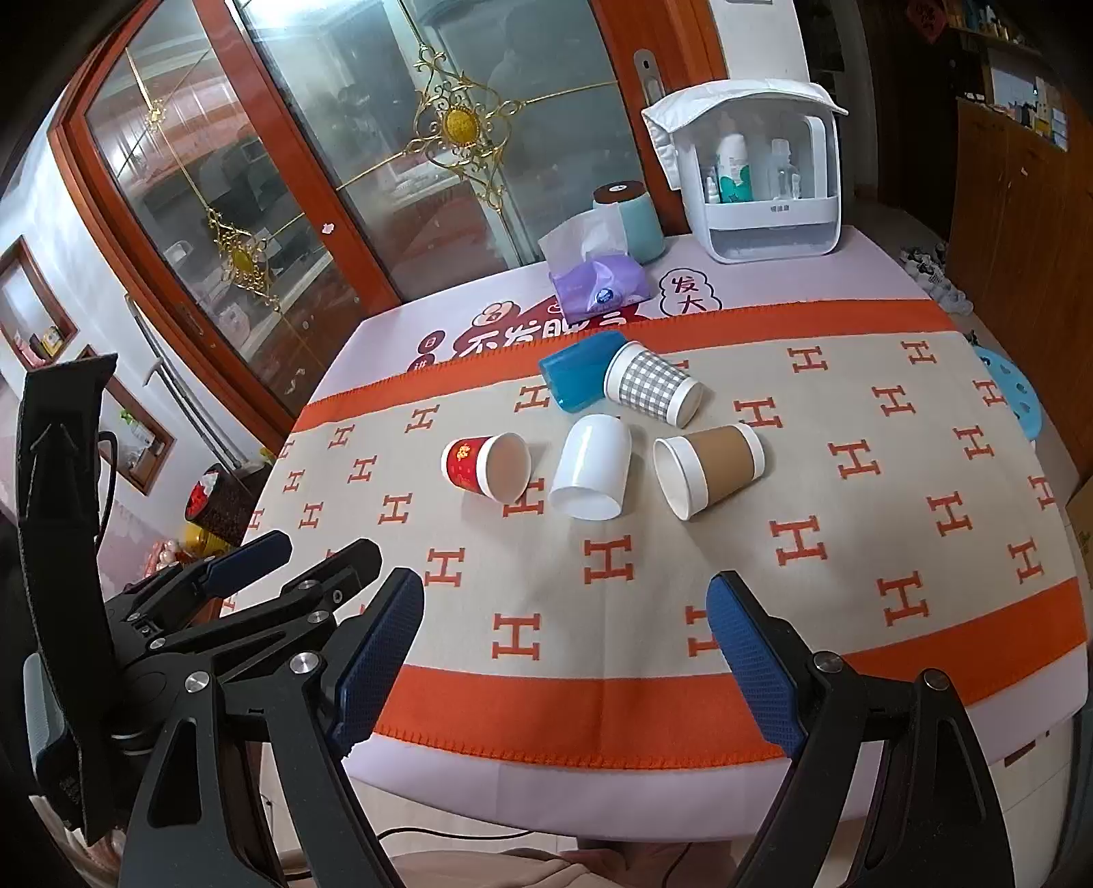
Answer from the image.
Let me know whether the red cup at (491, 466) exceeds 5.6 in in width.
Nope
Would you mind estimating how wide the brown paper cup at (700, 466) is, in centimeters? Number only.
6.1
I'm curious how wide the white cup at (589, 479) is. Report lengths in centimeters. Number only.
6.4
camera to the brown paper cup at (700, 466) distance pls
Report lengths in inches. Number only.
13.2
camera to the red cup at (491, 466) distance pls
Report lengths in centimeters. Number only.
41.1
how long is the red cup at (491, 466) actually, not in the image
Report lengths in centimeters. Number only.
9.7
